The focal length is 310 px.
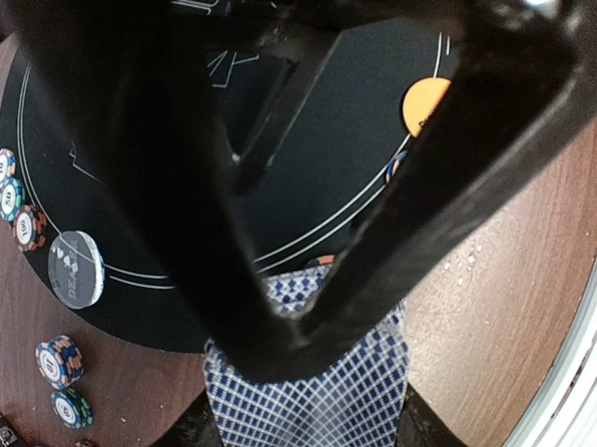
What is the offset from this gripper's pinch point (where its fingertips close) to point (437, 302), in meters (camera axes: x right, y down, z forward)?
(0.079, -0.011, 0.085)

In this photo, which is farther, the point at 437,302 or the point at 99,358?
the point at 99,358

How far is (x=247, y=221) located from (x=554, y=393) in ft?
0.854

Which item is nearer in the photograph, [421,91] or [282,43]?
[282,43]

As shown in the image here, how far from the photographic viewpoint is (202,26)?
93 mm

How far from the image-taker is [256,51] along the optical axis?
0.343 feet

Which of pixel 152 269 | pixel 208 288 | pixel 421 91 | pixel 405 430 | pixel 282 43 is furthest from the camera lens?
pixel 152 269

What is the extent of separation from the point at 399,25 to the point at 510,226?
15.1cm

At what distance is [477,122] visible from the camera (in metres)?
0.033

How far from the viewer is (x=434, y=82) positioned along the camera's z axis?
169 mm

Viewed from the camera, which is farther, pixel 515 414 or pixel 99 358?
pixel 99 358

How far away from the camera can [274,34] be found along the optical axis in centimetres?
10.3

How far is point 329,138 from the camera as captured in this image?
0.180 m

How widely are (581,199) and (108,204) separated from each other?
1.119ft

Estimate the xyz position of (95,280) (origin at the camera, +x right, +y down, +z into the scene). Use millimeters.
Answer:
(-153, 35, 191)

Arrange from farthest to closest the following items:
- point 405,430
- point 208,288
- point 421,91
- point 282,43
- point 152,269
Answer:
point 152,269
point 421,91
point 282,43
point 405,430
point 208,288

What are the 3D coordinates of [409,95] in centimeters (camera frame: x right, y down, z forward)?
(6.2, -8.3, 17.1)

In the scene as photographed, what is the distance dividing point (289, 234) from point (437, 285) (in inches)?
3.73

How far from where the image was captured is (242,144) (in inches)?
7.28

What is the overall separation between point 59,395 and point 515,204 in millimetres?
394

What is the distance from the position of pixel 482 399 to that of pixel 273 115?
8.65 inches

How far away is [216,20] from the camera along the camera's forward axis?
9.4 centimetres

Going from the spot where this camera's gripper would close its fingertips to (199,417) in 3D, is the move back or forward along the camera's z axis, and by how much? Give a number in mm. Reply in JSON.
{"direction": "back", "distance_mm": 25}

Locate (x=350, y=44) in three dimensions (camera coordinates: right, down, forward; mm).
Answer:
(28, -122, 177)

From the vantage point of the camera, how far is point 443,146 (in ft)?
0.117

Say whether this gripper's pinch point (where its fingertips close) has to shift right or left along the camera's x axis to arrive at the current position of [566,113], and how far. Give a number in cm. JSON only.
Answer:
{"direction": "right", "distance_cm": 2.9}

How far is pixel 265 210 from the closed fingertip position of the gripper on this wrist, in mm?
116
